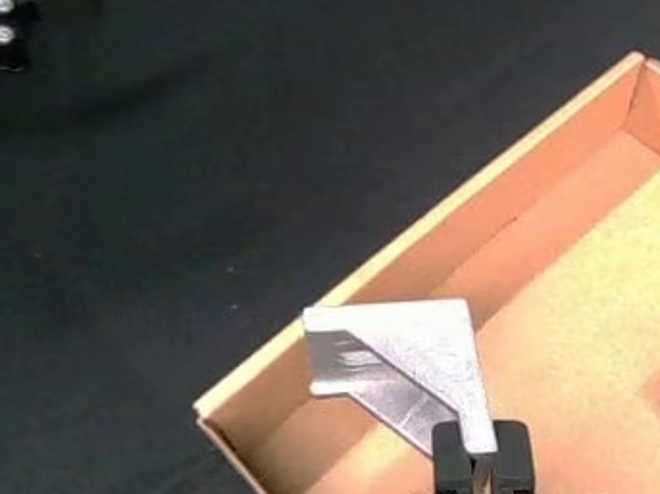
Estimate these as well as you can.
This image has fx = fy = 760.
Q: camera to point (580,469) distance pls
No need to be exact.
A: Around 23 cm
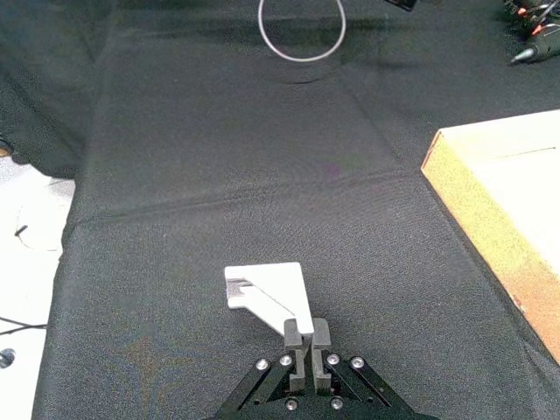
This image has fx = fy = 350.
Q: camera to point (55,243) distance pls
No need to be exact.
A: Around 100 cm
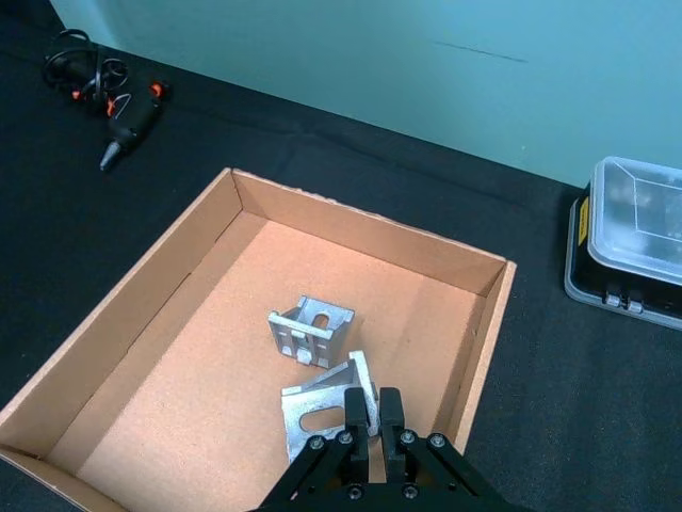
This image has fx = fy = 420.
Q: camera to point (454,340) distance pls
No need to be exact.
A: Around 26 cm
